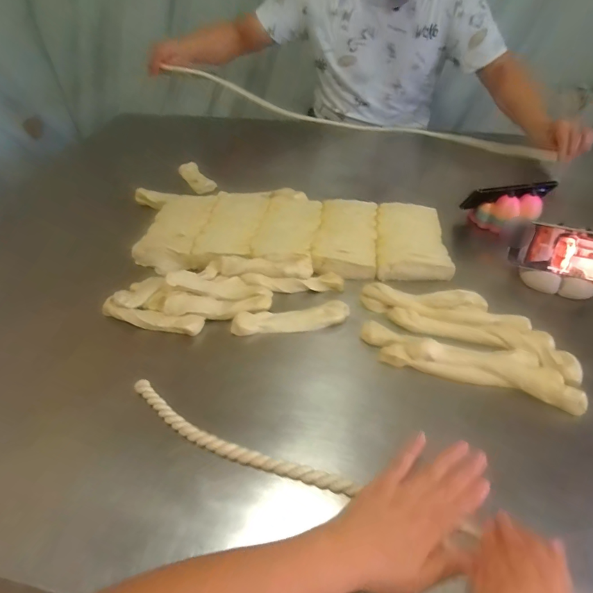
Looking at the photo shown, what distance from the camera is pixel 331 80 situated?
120.7cm

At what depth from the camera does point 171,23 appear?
145.5cm

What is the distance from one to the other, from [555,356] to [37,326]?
0.927 meters

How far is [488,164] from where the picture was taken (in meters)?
1.159

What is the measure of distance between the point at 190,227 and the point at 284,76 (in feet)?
3.225

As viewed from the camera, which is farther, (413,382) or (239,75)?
(239,75)

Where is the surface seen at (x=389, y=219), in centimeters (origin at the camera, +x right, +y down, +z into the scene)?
(17.2, -14.3, 73.0)

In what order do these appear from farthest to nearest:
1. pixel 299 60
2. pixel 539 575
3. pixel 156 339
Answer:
pixel 299 60 > pixel 156 339 > pixel 539 575

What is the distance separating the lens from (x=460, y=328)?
0.566 meters

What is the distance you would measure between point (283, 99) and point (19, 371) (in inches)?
49.13

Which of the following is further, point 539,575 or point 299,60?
point 299,60

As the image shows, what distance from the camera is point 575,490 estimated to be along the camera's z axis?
1.351 ft

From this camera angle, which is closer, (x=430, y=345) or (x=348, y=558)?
(x=348, y=558)

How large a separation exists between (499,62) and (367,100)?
0.353 meters

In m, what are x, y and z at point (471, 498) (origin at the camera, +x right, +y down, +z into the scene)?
(0.170, 0.196, 0.385)

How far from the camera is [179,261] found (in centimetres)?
66.9

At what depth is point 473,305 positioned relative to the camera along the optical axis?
58.0cm

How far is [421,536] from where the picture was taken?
360 mm

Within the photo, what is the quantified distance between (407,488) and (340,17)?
47.21 inches

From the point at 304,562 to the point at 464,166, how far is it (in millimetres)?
1190

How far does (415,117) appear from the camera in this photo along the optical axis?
126.5 cm

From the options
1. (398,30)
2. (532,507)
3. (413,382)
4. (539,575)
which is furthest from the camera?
(398,30)

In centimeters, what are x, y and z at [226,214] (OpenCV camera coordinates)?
(-13.1, -15.4, 74.5)
